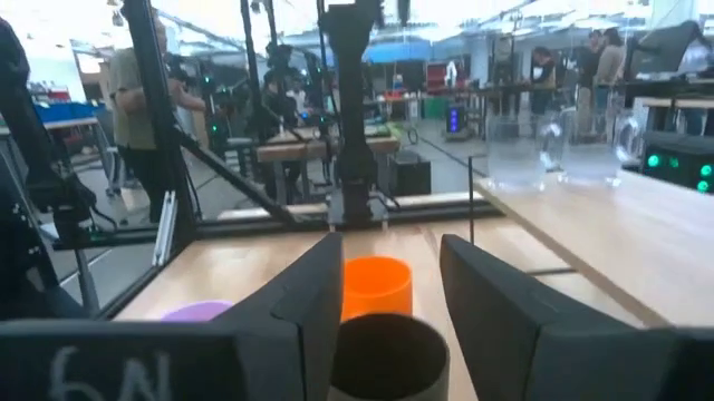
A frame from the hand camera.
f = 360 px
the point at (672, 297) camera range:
19.8cm
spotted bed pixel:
no spotted bed in view
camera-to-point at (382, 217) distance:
74.1cm
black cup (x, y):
(384, 355)
